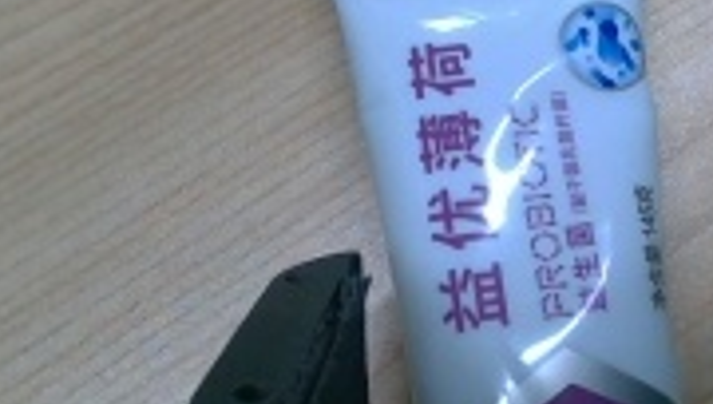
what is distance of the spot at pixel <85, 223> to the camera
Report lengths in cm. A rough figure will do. Somewhere near 14 centimetres.
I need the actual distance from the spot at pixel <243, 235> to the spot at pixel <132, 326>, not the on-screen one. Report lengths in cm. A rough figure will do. ~2 centimetres
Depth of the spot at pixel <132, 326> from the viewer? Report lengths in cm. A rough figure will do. 13 centimetres.
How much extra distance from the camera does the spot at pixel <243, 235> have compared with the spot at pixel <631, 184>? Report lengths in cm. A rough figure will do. Roughly 2 centimetres.
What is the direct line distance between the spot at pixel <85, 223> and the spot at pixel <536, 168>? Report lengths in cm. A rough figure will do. ~7 centimetres
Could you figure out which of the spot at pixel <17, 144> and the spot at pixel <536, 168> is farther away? The more distant is the spot at pixel <17, 144>.
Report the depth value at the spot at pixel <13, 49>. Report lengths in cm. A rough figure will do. About 14 centimetres.
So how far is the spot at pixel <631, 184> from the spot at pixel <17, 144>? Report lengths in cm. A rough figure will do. 9 centimetres
